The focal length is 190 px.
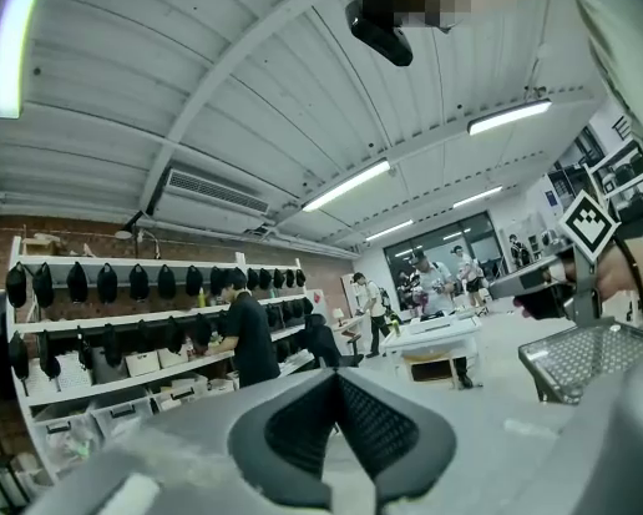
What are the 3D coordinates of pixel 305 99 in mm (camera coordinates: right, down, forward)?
(-138, -1333, 1351)

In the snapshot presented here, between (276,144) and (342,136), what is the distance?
0.687 meters

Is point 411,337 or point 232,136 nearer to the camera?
point 411,337

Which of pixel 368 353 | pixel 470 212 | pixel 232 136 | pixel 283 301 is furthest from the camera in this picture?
pixel 470 212

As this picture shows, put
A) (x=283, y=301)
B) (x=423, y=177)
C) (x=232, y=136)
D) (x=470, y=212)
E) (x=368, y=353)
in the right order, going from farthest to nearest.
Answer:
(x=470, y=212)
(x=368, y=353)
(x=423, y=177)
(x=283, y=301)
(x=232, y=136)

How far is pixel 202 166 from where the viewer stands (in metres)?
1.713

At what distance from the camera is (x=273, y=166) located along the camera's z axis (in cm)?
204.7

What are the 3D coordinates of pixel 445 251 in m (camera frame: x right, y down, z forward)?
(3.248, -0.211, 4.425)

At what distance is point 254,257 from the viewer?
2.925 m

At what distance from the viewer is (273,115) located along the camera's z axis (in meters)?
1.426

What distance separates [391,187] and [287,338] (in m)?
2.852

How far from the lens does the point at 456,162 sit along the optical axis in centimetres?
254.6

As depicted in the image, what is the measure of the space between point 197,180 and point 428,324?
242.2cm

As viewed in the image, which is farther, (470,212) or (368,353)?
(470,212)

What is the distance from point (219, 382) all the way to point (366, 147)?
293.2 cm

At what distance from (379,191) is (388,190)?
6.81 inches

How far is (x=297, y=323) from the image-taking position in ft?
7.852

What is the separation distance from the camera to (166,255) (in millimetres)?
1828

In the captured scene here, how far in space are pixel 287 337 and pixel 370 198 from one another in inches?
104.75

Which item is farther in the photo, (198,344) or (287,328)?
(287,328)

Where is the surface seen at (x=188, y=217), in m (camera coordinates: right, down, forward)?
(-1.513, -0.478, 1.914)

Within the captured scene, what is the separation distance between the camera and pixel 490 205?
3.893 meters

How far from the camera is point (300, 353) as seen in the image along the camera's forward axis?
229.6cm
